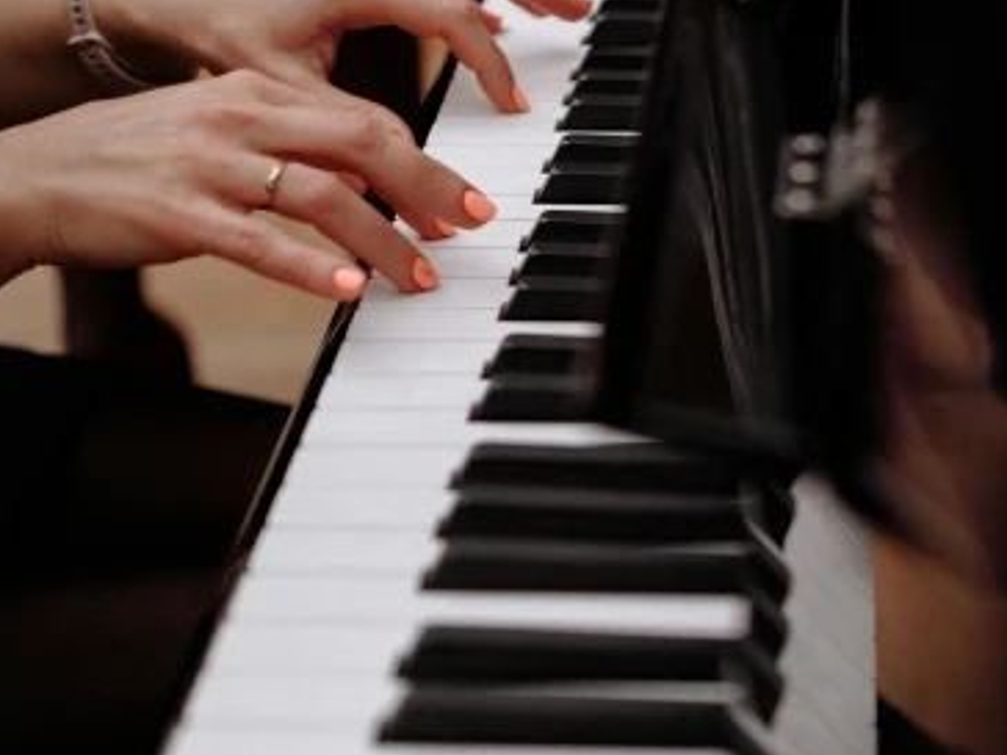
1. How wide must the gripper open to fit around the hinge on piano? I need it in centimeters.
3.0
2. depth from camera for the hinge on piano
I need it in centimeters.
54.8
